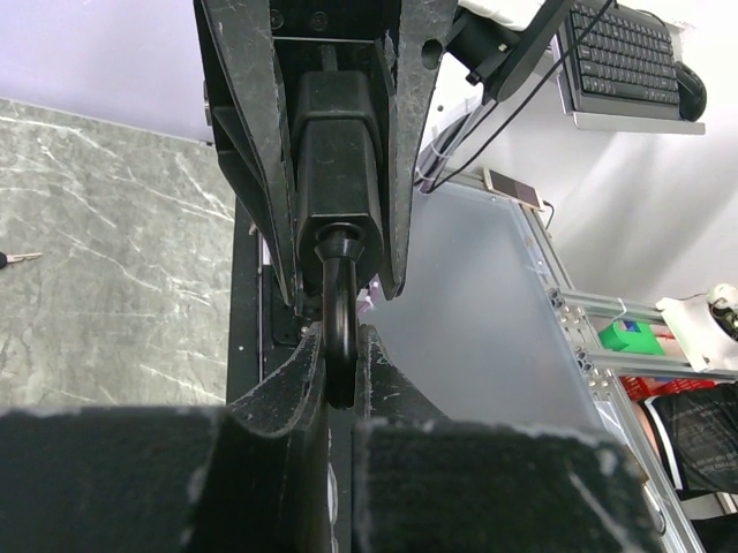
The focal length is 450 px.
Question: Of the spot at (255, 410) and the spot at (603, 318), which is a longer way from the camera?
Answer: The spot at (603, 318), I'd say.

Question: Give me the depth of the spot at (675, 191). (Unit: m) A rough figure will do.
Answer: I'd say 1.18 m.

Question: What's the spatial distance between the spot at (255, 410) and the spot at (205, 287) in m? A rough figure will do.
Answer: Looks like 0.49 m.

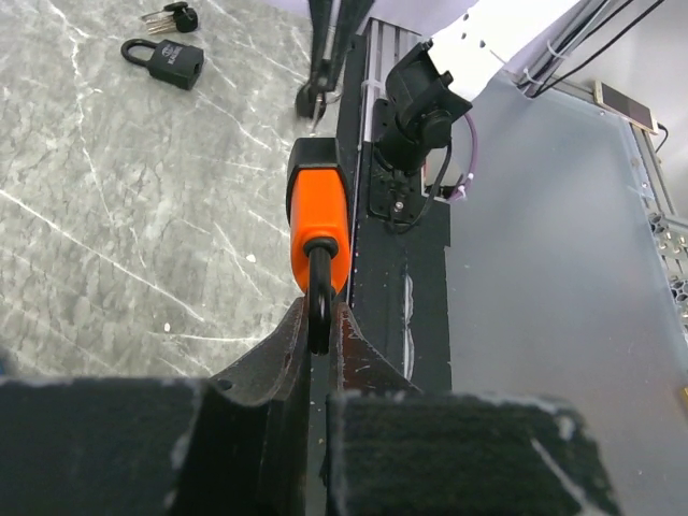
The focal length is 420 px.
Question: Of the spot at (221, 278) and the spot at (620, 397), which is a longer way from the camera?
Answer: The spot at (620, 397), I'd say.

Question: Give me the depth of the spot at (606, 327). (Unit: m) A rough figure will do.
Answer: I'd say 0.55 m.

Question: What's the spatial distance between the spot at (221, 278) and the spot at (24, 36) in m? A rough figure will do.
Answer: Looks like 0.37 m.

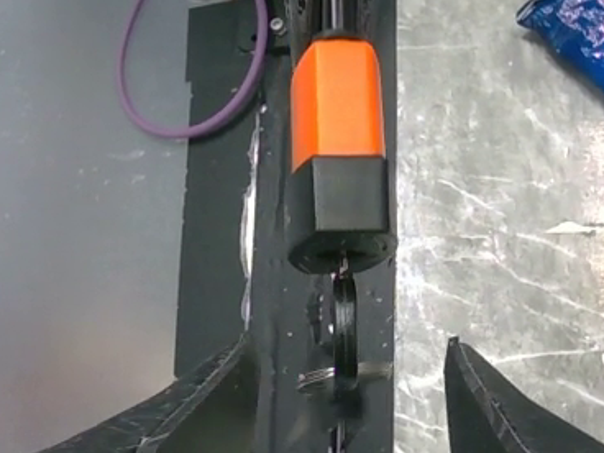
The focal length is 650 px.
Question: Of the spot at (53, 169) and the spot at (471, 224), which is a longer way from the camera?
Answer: The spot at (53, 169), I'd say.

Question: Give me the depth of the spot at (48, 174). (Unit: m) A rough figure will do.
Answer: I'd say 0.54 m.

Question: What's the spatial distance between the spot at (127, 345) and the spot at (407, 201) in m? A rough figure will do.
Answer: Looks like 0.23 m.

